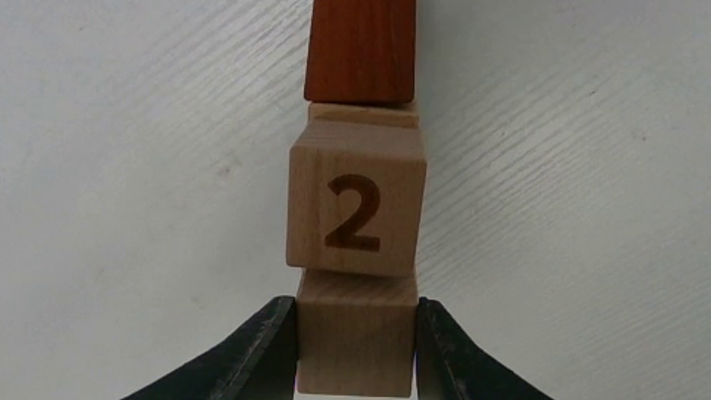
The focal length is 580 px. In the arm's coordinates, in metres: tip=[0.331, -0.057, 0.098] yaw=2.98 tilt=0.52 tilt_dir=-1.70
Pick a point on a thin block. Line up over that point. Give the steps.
Thin block: at (363, 112)
Going straight down, the gripper lands at: (358, 312)
Offset right in the picture ≈ 0.001 m
Offset up in the picture ≈ 0.049 m
Picture right, in the arm's axes = (cos(yaw), sin(yaw)) = (cos(2.98), sin(2.98)) = (-0.987, 0.161)
Picture up, in the arm's axes = (-sin(yaw), cos(yaw)) = (-0.161, -0.987)
Move = offset right · picture right + offset up · picture up = 0.001 · (-0.987, 0.161) + 0.049 · (-0.161, -0.987) = (-0.009, -0.048) m
Target = tip + move = (0.331, -0.057) + (-0.009, -0.048) = (0.322, -0.105) m
Length of the move = √((-0.009)² + (-0.048)²) = 0.049 m
Lined up already (within 0.02 m)? 0.049 ≥ 0.02, so no
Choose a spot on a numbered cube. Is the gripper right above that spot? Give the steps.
Numbered cube: at (354, 211)
Going straight down, the gripper lands at: (358, 312)
Offset right in the picture ≈ 0.000 m
Offset up in the picture ≈ 0.030 m
Picture right, in the arm's axes = (cos(yaw), sin(yaw)) = (cos(2.98), sin(2.98)) = (-0.987, 0.161)
Picture up, in the arm's axes = (-sin(yaw), cos(yaw)) = (-0.161, -0.987)
Move = offset right · picture right + offset up · picture up = 0.000 · (-0.987, 0.161) + 0.030 · (-0.161, -0.987) = (-0.005, -0.030) m
Target = tip + move = (0.331, -0.057) + (-0.005, -0.030) = (0.326, -0.087) m
Length of the move = √((-0.005)² + (-0.030)²) = 0.030 m
Lined up (within 0.02 m)? 0.030 ≥ 0.02, so no
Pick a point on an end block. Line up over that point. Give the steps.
End block: at (360, 43)
Going straight down, the gripper lands at: (358, 312)
Offset right in the picture ≈ -0.001 m
Offset up in the picture ≈ 0.066 m
Picture right, in the arm's axes = (cos(yaw), sin(yaw)) = (cos(2.98), sin(2.98)) = (-0.987, 0.161)
Picture up, in the arm's axes = (-sin(yaw), cos(yaw)) = (-0.161, -0.987)
Move = offset right · picture right + offset up · picture up = -0.001 · (-0.987, 0.161) + 0.066 · (-0.161, -0.987) = (-0.010, -0.065) m
Target = tip + move = (0.331, -0.057) + (-0.010, -0.065) = (0.321, -0.122) m
Length of the move = √((-0.010)² + (-0.065)²) = 0.066 m
Lined up already (within 0.02 m)? 0.066 ≥ 0.02, so no
